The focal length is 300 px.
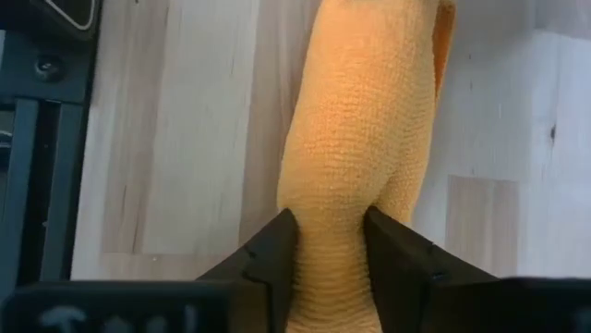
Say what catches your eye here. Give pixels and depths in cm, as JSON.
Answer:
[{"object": "orange roll", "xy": [330, 189], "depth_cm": 9.3}]

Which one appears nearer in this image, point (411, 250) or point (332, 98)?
point (411, 250)

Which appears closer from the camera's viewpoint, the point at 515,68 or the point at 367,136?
the point at 367,136

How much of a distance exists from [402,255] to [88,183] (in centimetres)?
9.6

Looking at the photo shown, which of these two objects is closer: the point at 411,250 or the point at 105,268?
the point at 411,250

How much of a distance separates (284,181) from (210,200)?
26 mm

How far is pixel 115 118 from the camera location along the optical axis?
97 mm

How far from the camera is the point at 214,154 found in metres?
0.103

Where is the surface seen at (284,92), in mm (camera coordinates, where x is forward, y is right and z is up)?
(110, -4, 28)

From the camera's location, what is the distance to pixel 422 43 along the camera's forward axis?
103 mm

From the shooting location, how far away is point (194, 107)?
0.102 meters

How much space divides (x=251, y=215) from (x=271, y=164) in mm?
19

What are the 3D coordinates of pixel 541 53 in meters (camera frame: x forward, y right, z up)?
(0.131, 0.108, 0.050)

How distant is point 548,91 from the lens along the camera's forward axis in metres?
0.131

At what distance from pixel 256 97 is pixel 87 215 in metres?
0.067

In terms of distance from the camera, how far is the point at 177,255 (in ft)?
0.328

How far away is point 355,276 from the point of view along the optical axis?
3.69 inches

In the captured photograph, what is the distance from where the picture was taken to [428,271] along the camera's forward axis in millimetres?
64
